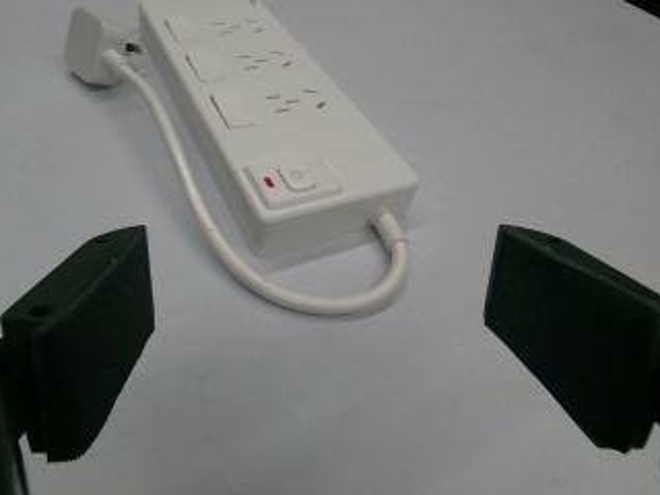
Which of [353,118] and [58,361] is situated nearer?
[58,361]

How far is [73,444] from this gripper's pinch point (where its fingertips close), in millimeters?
67

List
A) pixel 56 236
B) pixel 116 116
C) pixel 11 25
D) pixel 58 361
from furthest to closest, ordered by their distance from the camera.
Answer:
pixel 11 25, pixel 116 116, pixel 56 236, pixel 58 361

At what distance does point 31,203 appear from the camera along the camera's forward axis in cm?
19.3

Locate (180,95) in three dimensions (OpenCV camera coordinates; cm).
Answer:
(-8.4, -8.5, 24.4)

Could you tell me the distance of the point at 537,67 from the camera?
38.0 cm

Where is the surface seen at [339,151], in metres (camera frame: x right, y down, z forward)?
(0.004, -0.047, 0.221)

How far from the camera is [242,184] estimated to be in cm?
19.5

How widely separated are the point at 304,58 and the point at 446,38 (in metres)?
0.169

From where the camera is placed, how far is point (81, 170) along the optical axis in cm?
21.2

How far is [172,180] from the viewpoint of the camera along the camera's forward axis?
0.722ft

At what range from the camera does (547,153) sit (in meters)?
0.297

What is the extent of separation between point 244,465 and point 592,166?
277 mm

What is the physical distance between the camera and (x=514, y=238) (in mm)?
96

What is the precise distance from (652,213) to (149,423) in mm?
294

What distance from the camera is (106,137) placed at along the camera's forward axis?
230mm

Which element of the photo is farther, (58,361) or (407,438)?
(407,438)

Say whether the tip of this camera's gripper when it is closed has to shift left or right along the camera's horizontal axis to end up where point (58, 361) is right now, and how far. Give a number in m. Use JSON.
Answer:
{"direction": "left", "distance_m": 0.041}

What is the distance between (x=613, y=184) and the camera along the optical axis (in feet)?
0.949

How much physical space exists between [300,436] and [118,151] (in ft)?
0.555

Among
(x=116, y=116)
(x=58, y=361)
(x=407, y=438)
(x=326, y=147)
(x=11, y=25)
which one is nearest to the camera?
(x=58, y=361)

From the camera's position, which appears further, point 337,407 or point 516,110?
point 516,110

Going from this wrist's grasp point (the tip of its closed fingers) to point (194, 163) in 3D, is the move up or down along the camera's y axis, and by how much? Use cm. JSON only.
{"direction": "up", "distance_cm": 5.1}

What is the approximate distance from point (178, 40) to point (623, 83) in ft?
1.180

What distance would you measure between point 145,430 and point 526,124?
296 millimetres

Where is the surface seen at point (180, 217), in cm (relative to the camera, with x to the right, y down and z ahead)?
(-7.1, -1.4, 20.5)

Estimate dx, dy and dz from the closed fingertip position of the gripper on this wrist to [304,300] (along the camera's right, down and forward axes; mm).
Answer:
(-11, 15, 71)
